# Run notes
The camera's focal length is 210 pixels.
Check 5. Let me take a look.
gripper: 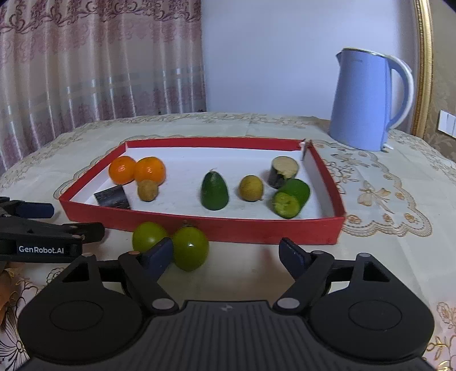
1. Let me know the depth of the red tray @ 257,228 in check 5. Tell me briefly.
The depth is 17.3 centimetres.
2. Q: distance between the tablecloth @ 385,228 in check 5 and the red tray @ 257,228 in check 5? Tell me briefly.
I get 15.7 centimetres.
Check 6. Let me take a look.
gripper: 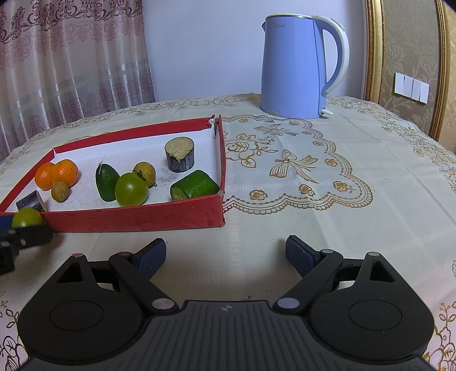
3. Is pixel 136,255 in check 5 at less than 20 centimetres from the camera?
yes
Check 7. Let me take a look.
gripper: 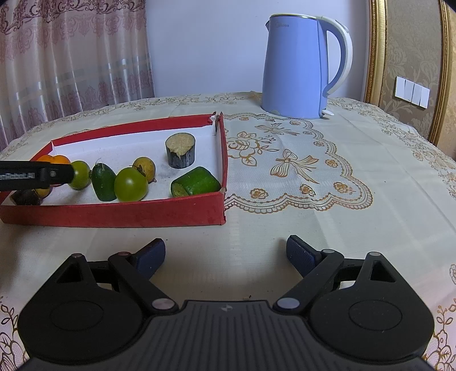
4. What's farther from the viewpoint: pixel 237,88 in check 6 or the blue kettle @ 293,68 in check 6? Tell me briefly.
Looks like pixel 237,88 in check 6.
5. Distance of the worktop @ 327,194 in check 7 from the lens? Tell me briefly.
Maybe 20.6 centimetres.
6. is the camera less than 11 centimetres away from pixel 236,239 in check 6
no
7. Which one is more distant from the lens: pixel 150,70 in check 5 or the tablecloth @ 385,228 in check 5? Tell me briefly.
Pixel 150,70 in check 5 is deeper.
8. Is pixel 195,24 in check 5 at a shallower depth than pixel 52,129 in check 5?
no
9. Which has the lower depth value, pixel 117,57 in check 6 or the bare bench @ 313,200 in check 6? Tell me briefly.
That's the bare bench @ 313,200 in check 6.
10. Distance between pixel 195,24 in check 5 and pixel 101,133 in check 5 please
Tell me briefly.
Looks like 103.5 centimetres.
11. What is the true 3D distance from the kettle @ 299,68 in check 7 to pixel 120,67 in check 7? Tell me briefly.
110.4 centimetres
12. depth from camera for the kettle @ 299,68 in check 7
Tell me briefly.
About 35.3 centimetres from the camera.
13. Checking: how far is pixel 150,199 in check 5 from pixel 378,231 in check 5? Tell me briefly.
Straight line: 26.6 centimetres.
